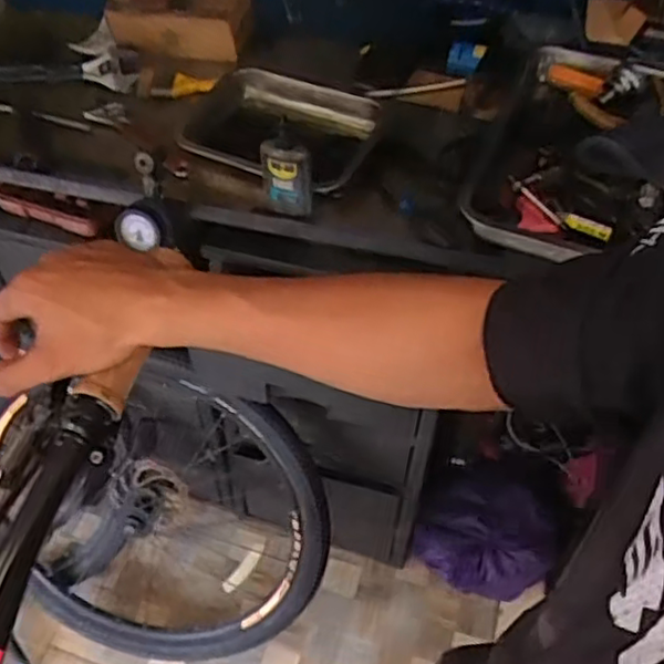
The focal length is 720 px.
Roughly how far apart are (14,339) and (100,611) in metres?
1.02

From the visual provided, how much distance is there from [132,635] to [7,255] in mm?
747

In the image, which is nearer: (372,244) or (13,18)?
(372,244)

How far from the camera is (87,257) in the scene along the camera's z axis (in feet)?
1.57

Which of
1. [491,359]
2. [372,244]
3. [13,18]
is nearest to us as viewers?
[491,359]

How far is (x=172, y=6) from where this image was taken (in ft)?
3.40

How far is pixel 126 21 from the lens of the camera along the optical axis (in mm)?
1093

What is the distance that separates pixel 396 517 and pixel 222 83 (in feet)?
2.71

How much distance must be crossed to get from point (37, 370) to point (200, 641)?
1.02 metres

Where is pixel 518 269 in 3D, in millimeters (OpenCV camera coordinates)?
(196, -67, 783)

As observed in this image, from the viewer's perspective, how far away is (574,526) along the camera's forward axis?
4.733 feet

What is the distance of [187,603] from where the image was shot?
1.40 metres

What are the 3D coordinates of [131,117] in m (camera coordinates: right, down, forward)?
(-0.301, -0.321, 1.050)

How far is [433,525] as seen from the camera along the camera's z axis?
1446mm

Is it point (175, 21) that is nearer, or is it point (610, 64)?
point (610, 64)

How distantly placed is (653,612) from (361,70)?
42.05 inches

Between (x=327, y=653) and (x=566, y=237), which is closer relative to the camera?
(x=566, y=237)

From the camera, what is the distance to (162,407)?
1318 millimetres

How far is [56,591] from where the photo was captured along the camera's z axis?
135.1 centimetres

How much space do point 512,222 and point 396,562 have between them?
3.074 ft

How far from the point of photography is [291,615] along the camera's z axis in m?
1.28

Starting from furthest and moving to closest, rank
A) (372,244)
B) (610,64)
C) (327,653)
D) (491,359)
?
(327,653) → (610,64) → (372,244) → (491,359)

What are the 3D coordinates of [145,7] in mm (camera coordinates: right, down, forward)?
(-275, -481, 1030)
